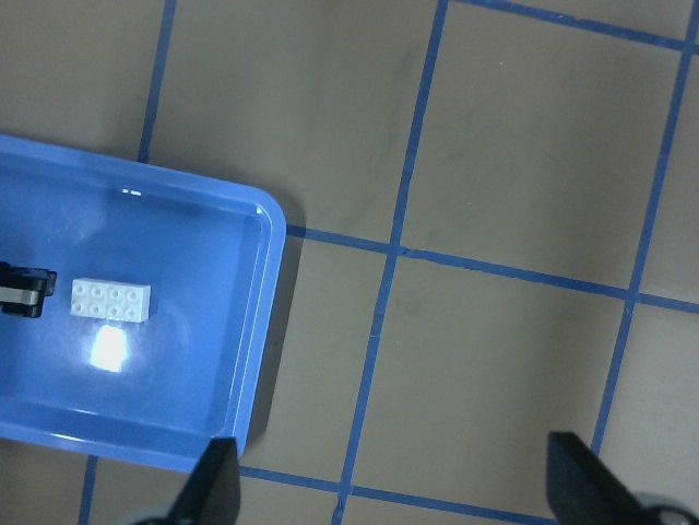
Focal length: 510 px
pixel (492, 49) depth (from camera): 468 millimeters
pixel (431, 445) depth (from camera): 502 millimeters
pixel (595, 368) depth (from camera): 499 millimeters
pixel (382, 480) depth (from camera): 504 millimeters
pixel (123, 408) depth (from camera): 486 millimeters
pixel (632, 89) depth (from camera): 475 millimeters
